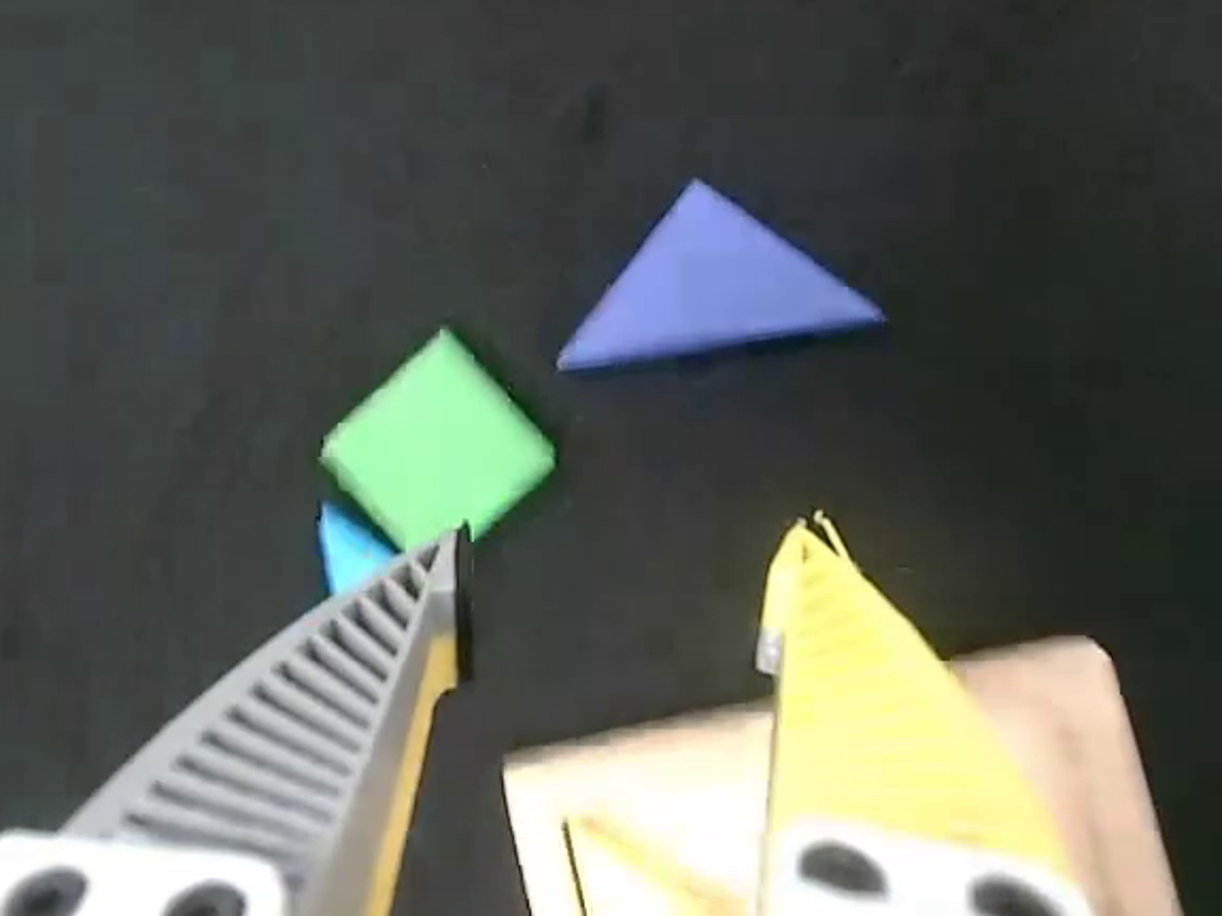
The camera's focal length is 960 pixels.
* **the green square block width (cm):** 3.9
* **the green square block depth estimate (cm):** 19.8
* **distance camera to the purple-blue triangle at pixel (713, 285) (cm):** 20.0
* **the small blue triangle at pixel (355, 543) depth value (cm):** 20.1
